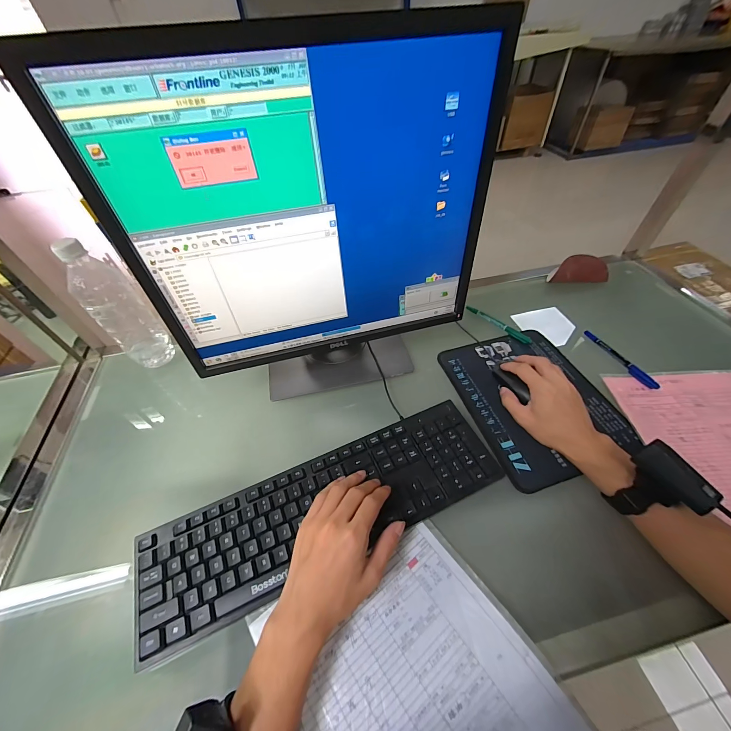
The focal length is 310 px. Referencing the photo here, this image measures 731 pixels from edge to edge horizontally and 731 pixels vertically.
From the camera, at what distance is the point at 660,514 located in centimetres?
33.2

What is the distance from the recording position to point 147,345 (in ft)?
1.850

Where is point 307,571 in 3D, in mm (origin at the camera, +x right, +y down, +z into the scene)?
(-55, 194, 291)

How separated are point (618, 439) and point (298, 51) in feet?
1.891

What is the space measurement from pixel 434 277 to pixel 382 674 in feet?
1.462

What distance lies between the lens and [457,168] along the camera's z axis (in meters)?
0.342

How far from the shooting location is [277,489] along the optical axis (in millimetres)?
385

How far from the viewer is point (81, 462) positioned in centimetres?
47.4

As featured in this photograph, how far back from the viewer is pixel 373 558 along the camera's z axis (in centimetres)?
30.6

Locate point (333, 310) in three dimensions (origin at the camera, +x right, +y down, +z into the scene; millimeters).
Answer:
(-45, -76, 425)

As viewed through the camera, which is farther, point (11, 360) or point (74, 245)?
point (11, 360)

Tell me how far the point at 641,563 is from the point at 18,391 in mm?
1094

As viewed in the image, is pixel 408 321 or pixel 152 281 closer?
pixel 152 281

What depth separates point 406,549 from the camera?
0.359 m

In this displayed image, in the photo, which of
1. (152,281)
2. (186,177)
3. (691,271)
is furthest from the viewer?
(691,271)

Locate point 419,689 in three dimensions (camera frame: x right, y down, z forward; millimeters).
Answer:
(49, 295, 281)

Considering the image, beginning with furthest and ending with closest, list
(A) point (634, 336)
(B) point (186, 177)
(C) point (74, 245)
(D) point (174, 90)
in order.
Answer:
(A) point (634, 336) > (C) point (74, 245) > (B) point (186, 177) > (D) point (174, 90)

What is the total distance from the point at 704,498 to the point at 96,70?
25.38 inches

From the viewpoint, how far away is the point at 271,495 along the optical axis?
0.382 m

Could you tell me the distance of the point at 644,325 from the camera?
0.717m

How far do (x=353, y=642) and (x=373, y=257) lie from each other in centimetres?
42.0

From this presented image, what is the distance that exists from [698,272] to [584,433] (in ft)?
4.422

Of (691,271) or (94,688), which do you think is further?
(691,271)
